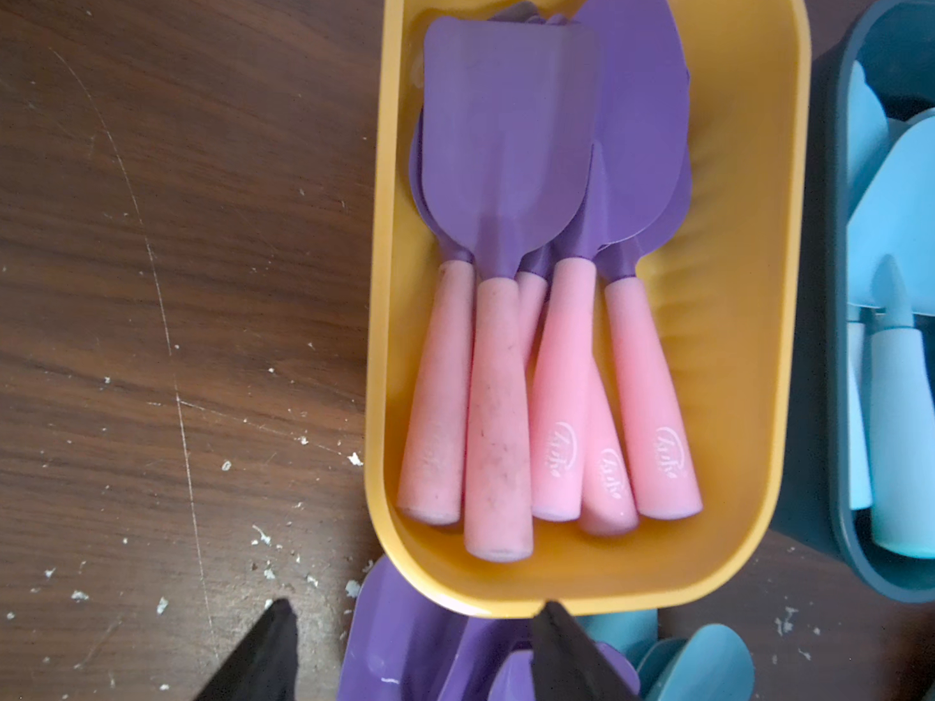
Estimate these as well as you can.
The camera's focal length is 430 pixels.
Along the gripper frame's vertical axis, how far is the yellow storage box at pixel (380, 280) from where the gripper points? up 1.8 in
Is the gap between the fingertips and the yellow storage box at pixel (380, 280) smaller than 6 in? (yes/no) yes
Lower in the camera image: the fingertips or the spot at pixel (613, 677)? the spot at pixel (613, 677)
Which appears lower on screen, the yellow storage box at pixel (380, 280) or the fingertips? the fingertips
